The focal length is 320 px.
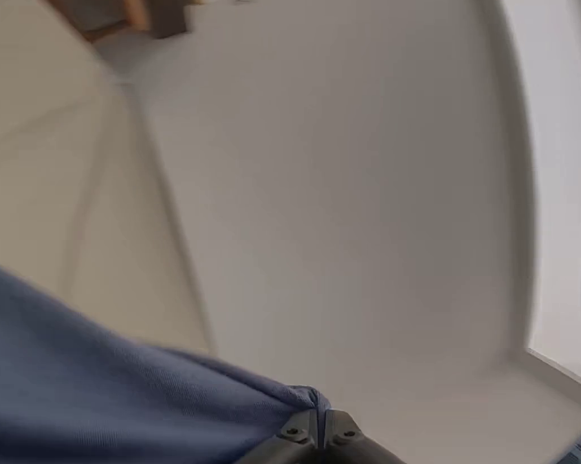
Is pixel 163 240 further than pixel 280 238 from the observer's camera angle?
No

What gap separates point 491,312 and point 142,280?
6.522 feet

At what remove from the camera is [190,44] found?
48.31 inches

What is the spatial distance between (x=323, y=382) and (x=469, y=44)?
2085mm

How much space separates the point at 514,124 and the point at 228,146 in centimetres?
156.3

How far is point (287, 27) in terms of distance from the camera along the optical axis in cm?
129.3

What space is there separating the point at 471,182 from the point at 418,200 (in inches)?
14.82

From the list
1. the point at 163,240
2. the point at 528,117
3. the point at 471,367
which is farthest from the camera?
the point at 471,367

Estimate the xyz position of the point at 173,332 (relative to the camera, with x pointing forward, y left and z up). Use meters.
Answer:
(0.958, 0.383, -0.312)

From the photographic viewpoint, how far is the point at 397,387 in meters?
1.66

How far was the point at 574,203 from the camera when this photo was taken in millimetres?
1476

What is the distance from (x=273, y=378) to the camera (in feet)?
4.86

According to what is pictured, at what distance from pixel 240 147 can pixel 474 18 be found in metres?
1.59

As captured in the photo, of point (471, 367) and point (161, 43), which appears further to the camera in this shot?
point (471, 367)

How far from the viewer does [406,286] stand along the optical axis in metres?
1.58

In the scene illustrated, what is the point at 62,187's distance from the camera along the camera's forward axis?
47.7 centimetres

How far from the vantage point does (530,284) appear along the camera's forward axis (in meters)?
1.60

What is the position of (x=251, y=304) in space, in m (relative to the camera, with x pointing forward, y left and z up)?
(1.415, 0.180, -0.323)

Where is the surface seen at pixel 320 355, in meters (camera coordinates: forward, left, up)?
(1.522, -0.146, -0.617)

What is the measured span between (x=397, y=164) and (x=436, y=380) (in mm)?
1360

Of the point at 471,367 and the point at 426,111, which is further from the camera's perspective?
the point at 471,367

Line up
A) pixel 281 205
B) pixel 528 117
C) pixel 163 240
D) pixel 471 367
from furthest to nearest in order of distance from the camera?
pixel 471 367, pixel 528 117, pixel 281 205, pixel 163 240

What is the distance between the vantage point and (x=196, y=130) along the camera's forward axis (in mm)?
1283
